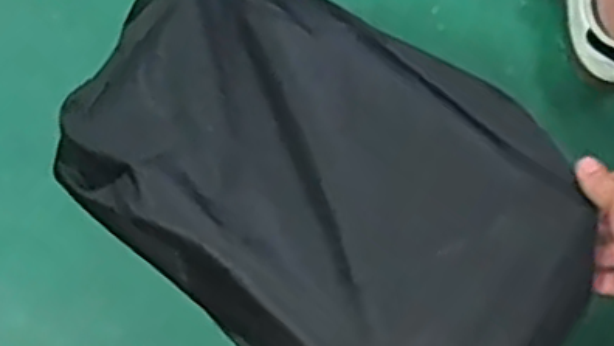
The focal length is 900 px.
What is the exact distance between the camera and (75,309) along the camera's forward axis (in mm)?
914

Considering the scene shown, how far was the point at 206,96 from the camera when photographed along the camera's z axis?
0.68m

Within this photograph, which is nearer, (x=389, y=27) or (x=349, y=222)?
(x=349, y=222)

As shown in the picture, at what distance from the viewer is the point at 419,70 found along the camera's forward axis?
70.2 cm

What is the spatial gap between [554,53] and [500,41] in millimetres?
57

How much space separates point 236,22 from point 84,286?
14.11 inches

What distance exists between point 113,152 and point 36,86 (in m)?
0.33

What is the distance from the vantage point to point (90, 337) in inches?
35.73

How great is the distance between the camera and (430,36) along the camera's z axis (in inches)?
36.28

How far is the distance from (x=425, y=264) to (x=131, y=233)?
21.7 cm

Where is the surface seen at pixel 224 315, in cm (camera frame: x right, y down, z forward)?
(-6.0, 10.5, 67.5)

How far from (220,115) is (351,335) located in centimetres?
18.8

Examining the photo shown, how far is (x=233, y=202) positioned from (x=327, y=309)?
10.3 cm

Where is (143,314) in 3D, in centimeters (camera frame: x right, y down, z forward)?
(-15.8, 13.7, 90.4)

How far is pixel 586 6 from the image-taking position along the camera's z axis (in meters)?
0.83

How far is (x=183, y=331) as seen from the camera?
89.7 centimetres

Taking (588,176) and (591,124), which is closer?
(588,176)

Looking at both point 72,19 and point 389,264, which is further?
point 72,19

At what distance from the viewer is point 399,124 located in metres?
0.67

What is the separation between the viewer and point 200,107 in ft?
2.21

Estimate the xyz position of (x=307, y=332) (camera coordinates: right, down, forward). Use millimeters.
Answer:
(1, 113, 646)
